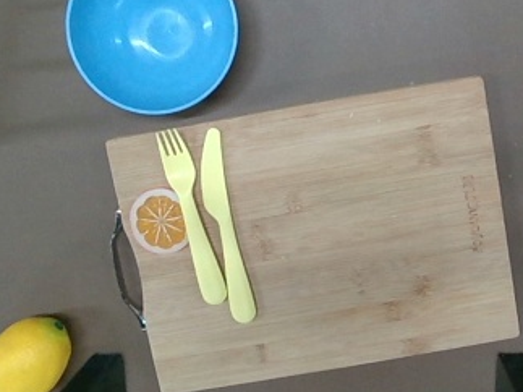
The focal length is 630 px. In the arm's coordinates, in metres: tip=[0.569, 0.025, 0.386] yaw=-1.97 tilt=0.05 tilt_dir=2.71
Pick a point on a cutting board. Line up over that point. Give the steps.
Cutting board: pixel (366, 196)
Spot straight below the gripper: (341, 140)
Error right in the image ≈ 0.022 m
Error up in the image ≈ -0.049 m
Image right, in the arm's axes = (cos(yaw), sin(yaw)) = (cos(-1.97), sin(-1.97)) = (-0.389, -0.921)
Image up, in the arm's axes = (-sin(yaw), cos(yaw)) = (0.921, -0.389)
Move = error right * image right + error up * image up = 0.022 * (-0.389, -0.921) + (-0.049) * (0.921, -0.389) = (-0.054, -0.001) m
New position = tip + move = (0.569, 0.025) + (-0.054, -0.001) = (0.515, 0.024) m
Length of the move = sqrt((-0.054)^2 + (-0.001)^2) = 0.054 m
Already lined up (within 0.02 m)? 0.054 >= 0.02, so no
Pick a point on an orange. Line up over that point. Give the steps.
Orange: pixel (157, 221)
Spot straight below the gripper: (341, 140)
Error right in the image ≈ -0.159 m
Error up in the image ≈ -0.067 m
Image right, in the arm's axes = (cos(yaw), sin(yaw)) = (cos(-1.97), sin(-1.97)) = (-0.389, -0.921)
Image up, in the arm's axes = (-sin(yaw), cos(yaw)) = (0.921, -0.389)
Move = error right * image right + error up * image up = -0.159 * (-0.389, -0.921) + (-0.067) * (0.921, -0.389) = (0.000, 0.173) m
New position = tip + move = (0.569, 0.025) + (0.000, 0.173) = (0.569, 0.198) m
Length of the move = sqrt(0.000^2 + 0.173^2) = 0.173 m
Already lined up (within 0.02 m)? 0.173 >= 0.02, so no
